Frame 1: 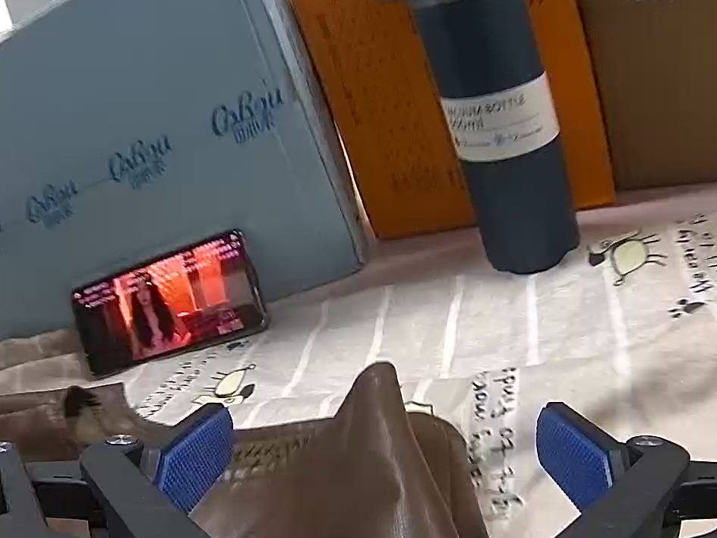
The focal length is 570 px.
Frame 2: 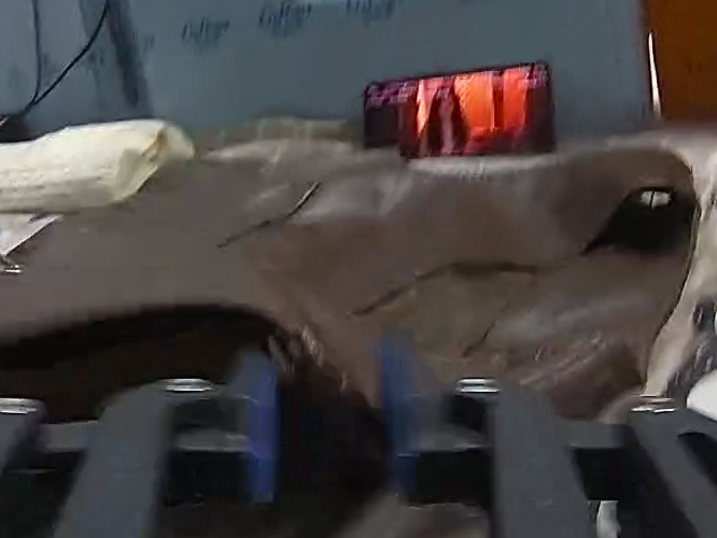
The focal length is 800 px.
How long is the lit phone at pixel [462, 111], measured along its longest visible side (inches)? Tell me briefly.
Best guess, 6.2 inches.

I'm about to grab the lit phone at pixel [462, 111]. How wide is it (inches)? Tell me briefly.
Somewhere near 2.7 inches.

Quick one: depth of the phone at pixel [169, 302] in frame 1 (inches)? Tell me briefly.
It's roughly 15.6 inches from the lens.

